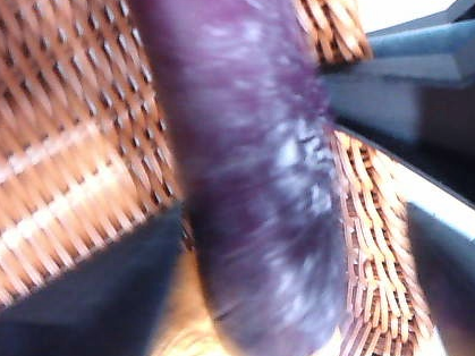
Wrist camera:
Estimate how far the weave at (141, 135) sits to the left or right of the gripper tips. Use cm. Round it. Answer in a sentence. Relative to the jaws, the side-to-side position of the weave at (141, 135) is 6 centimeters to the left.
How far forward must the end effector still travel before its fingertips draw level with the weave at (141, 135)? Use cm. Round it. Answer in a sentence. Ignoring sideways offset, the weave at (141, 135) is ahead of the fingertips along the gripper's pointing direction by 6 centimeters.
